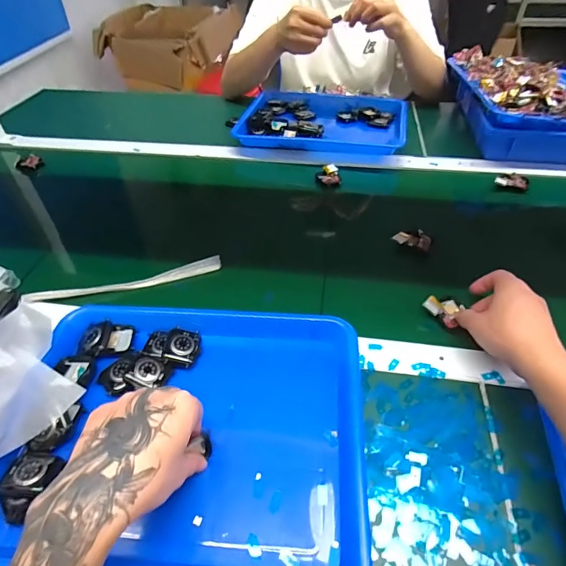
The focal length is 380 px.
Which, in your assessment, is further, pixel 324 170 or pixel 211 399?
pixel 324 170

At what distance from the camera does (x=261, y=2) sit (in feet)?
2.882

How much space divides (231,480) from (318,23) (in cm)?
74.1

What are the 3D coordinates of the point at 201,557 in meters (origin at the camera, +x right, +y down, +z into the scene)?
(-0.063, 0.212, 0.295)

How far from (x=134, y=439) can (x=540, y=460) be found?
34.7cm

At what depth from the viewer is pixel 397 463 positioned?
1.133 ft

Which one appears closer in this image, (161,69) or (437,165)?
(437,165)

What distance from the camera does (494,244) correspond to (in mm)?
1175

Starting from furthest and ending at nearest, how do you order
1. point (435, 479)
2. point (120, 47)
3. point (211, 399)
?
point (120, 47) → point (211, 399) → point (435, 479)

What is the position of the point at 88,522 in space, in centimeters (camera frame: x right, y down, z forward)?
(-11.0, 13.5, 21.6)

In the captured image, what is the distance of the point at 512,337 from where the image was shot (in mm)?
341

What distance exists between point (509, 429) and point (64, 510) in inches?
14.71

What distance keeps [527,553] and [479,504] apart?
42mm

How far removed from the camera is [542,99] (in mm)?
656

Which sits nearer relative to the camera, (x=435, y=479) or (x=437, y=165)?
(x=435, y=479)

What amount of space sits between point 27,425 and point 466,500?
388 mm

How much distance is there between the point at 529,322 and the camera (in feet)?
1.139

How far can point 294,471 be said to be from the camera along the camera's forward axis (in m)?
0.341

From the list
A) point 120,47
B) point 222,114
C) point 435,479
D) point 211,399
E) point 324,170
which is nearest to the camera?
point 435,479

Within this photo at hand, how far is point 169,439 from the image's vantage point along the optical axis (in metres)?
0.268

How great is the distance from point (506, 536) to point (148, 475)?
0.283 meters

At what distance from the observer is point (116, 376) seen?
15.57 inches

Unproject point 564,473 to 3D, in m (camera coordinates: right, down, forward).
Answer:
(0.230, 0.156, 0.312)
